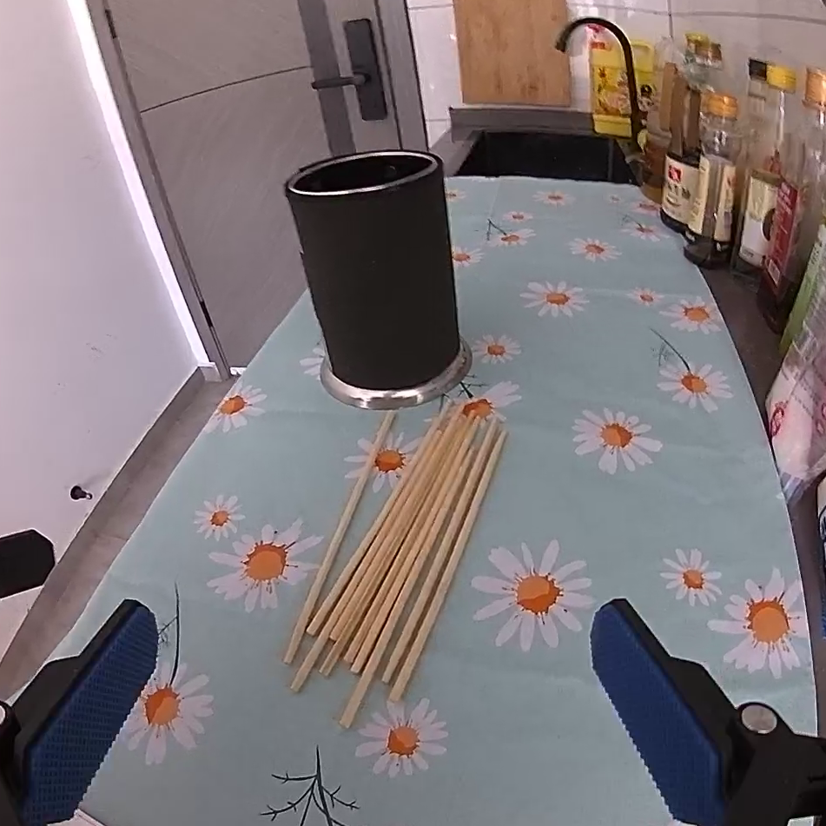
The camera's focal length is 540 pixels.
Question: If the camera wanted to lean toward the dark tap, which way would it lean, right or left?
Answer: right

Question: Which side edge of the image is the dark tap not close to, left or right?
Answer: left

